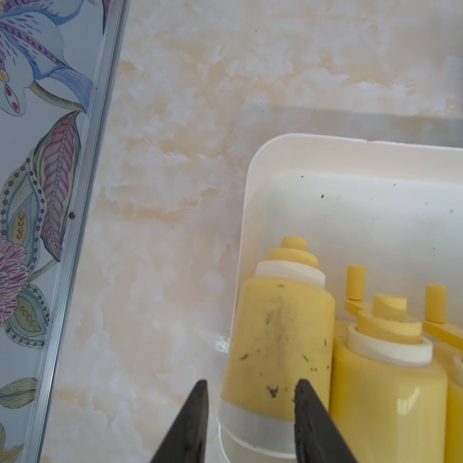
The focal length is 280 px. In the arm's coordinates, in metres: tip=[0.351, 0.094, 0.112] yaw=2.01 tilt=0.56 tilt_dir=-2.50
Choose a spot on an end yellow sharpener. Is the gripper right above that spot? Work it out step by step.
End yellow sharpener: at (279, 333)
Where the gripper would land: (259, 376)
Offset right in the picture ≈ 0.007 m
Offset up in the picture ≈ 0.015 m
Picture right, in the arm's axes = (cos(yaw), sin(yaw)) = (cos(2.01), sin(2.01)) = (-0.425, 0.905)
Picture up, in the arm's axes = (-sin(yaw), cos(yaw)) = (-0.905, -0.425)
Move = offset right × picture right + offset up × picture up = 0.007 × (-0.425, 0.905) + 0.015 × (-0.905, -0.425) = (-0.017, 0.000) m
Goal = tip + move = (0.351, 0.094) + (-0.017, 0.000) = (0.334, 0.094) m
Length of the move = √((-0.017)² + 0.000²) = 0.017 m
Lined up (within 0.02 m)? 0.017 < 0.02, so yes
